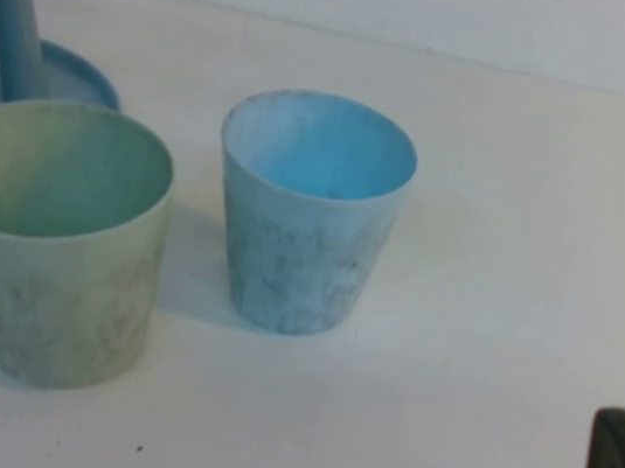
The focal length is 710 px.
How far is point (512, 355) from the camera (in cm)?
34.8
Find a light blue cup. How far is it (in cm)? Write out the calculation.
Pixel: (319, 167)
Opposite edges: (317, 92), (327, 328)
Size in pixels = sqrt((327 - 317)**2 + (328 - 92)**2) = 236 px
Actual size ~ 10.6 cm
Depth = focal length * actual size / size in pixels = 710 * 10.6 / 236 = 31.9 cm
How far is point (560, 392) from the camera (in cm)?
33.8
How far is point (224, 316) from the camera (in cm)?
32.4
